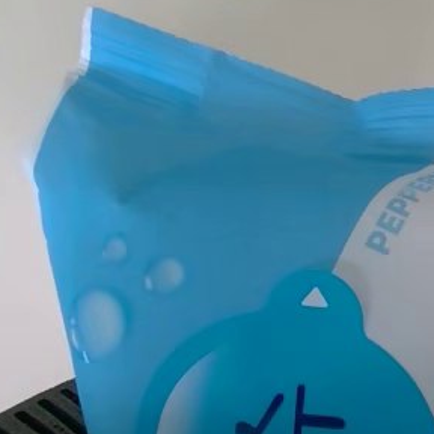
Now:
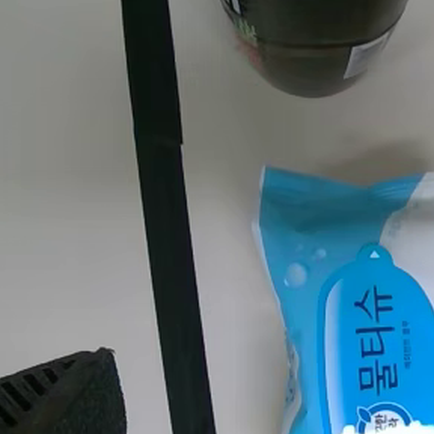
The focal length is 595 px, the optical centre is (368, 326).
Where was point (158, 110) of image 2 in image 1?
out of view
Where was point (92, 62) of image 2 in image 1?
out of view
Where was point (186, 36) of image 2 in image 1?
out of view
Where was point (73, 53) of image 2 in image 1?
out of view
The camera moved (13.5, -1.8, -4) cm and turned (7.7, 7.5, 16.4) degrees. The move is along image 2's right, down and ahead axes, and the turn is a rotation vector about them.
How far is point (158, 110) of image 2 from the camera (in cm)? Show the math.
Match in image 1: out of view, so can't triangulate
Estimated depth: about 25.6 cm
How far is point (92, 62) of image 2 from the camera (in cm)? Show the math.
Match in image 1: out of view, so can't triangulate
Estimated depth: about 25.2 cm
